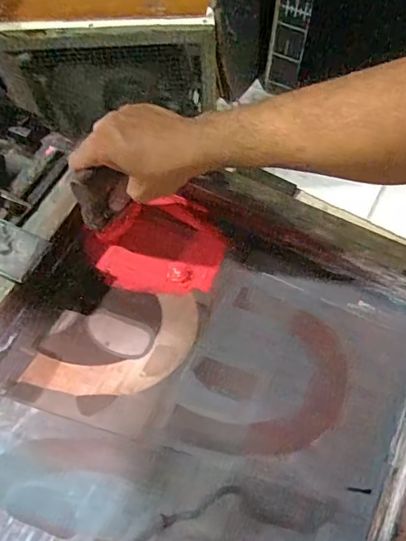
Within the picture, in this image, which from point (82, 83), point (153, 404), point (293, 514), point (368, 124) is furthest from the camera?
point (82, 83)

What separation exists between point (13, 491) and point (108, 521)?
91 mm

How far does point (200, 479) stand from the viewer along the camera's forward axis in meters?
0.421

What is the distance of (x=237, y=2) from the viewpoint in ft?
4.569

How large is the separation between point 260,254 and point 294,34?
4.000 ft

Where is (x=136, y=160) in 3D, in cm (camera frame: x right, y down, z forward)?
(-5.7, -9.4, 41.4)

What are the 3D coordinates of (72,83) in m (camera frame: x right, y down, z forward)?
(-0.297, -0.426, 1.116)

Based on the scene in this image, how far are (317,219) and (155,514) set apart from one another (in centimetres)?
33.0

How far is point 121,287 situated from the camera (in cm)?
50.8

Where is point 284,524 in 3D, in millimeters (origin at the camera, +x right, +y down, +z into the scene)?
(73, 229, 407)

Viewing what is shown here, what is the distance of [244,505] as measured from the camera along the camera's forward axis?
0.414 metres

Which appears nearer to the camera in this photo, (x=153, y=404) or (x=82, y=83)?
(x=153, y=404)

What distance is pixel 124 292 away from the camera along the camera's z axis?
505 mm

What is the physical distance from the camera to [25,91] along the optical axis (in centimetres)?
111.0

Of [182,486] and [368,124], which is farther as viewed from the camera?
[182,486]

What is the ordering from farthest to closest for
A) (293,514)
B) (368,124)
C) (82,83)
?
(82,83) → (293,514) → (368,124)

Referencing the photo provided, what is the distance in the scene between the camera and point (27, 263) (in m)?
0.470

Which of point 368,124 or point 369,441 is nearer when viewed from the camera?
point 368,124

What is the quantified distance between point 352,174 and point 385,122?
5.2cm

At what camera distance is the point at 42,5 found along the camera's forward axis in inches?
39.66

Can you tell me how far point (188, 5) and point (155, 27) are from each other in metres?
0.112

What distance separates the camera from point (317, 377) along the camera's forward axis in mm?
464

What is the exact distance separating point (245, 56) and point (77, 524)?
1.433 m
